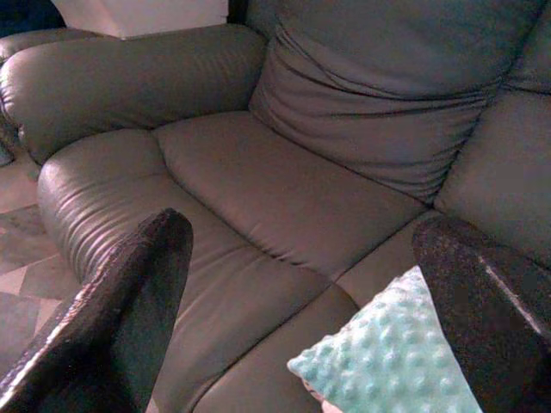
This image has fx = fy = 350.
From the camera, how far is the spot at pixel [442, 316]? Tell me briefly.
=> Estimated at 8.8 centimetres.
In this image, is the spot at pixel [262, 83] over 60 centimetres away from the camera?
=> Yes
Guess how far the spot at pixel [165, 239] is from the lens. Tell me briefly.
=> It's 8.0 centimetres away.
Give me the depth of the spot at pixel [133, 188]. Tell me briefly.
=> It's 60.4 centimetres away.
